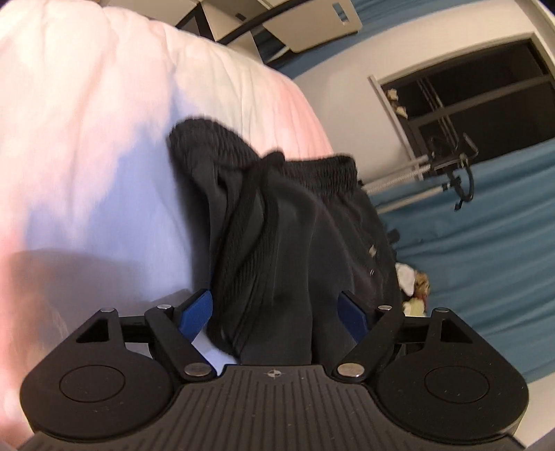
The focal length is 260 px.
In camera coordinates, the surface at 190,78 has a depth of 248 millimetres.
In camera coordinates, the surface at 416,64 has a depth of 1200 millimetres.
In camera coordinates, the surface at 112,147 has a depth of 153 millimetres.
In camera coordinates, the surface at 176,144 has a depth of 187 millimetres.
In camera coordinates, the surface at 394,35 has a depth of 1199 millimetres.
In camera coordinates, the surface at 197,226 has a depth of 202 millimetres.
